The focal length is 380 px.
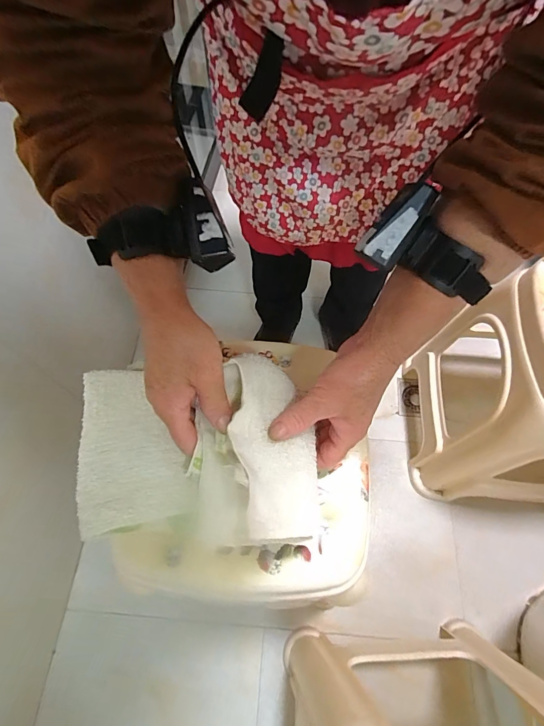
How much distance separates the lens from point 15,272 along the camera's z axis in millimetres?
554

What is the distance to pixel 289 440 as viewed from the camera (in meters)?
0.351

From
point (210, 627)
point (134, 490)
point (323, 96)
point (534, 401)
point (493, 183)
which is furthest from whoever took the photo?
point (210, 627)

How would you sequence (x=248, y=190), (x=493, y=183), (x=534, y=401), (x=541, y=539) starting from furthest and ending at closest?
1. (x=541, y=539)
2. (x=248, y=190)
3. (x=534, y=401)
4. (x=493, y=183)

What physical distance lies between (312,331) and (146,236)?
0.785 m

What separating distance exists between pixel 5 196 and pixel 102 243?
0.355m

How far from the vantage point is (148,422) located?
35.9 cm

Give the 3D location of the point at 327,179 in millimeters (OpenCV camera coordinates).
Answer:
(81, -266, 548)

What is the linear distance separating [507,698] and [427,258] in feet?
2.698

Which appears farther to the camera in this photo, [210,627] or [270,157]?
[210,627]

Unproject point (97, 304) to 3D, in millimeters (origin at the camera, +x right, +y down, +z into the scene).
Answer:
(-336, -112, 726)

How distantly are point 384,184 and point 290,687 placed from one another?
2.877 feet

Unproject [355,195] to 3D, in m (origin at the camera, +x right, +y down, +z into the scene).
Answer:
(0.120, -0.241, 0.546)

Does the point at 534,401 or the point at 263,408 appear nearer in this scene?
the point at 263,408

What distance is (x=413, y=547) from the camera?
0.813 metres

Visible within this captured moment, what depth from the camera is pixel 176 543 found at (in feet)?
1.195

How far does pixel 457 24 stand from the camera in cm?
23.3

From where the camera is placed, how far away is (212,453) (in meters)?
0.330

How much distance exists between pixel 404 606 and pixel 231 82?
950mm

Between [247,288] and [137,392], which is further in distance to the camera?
[247,288]

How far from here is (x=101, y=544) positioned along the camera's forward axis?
0.772m

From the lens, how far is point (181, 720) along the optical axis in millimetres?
669

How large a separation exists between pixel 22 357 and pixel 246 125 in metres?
0.481
